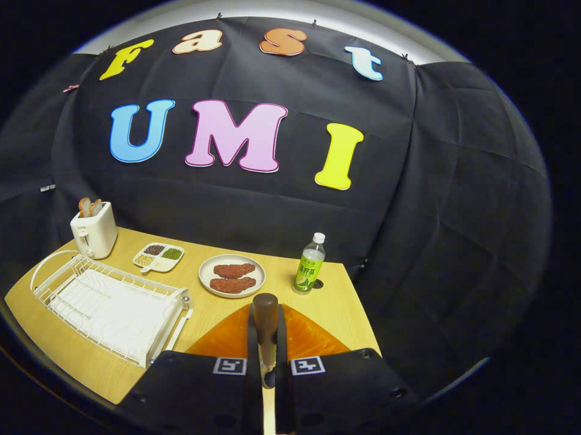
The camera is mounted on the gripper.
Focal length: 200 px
What depth would a depth sensor at the camera report for the orange plate @ <309, 338> (meters)? 0.087m or so.
Distance of the green-labelled bottle @ <309, 264> from the lens (meters)? The depth is 0.498m.
please estimate depth for the pale round dish @ <232, 276>
Use meters. Roughly 0.529m.
Need depth of the spoon @ <265, 324> from the camera. Use meters. Maybe 0.095m.
Work out whether pixel <101, 257> or pixel <346, 135> is the more distant one. Farther: pixel <346, 135>
For this image, determine the depth of pixel <255, 205>. Use meters. Estimated at 0.739m.
